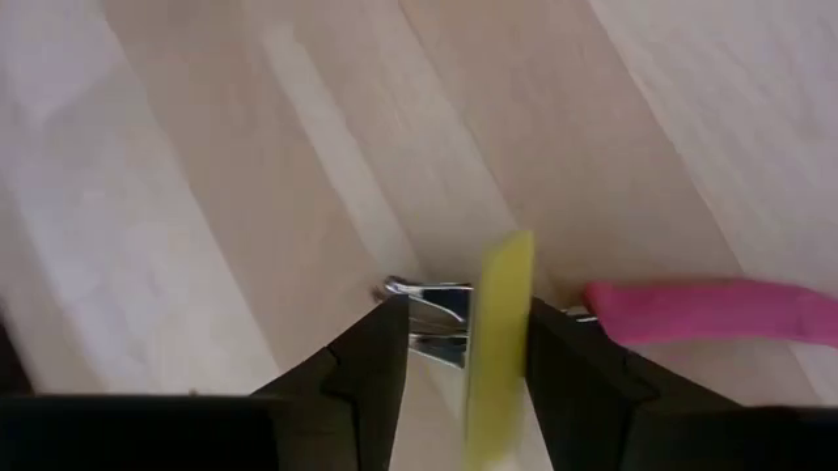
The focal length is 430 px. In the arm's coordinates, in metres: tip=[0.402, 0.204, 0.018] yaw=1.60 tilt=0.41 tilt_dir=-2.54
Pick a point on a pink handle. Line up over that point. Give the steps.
Pink handle: at (714, 312)
Spot straight below the gripper: (471, 302)
Offset right in the image: about 0.066 m
Offset up in the image: about 0.000 m
Image right, in the arm's axes = (cos(yaw), sin(yaw)) = (cos(1.60), sin(1.60)) = (-0.029, 1.000)
Image up, in the arm's axes = (-sin(yaw), cos(yaw)) = (-1.000, -0.029)
Move = offset right * image right + offset up * image up = 0.066 * (-0.029, 1.000) + 0.000 * (-1.000, -0.029) = (-0.002, 0.066) m
Goal = tip + move = (0.402, 0.204) + (-0.002, 0.066) = (0.400, 0.270) m
Distance to move = sqrt((-0.002)^2 + 0.066^2) = 0.066 m
Lined up already (within 0.02 m)? 0.066 >= 0.02, so no
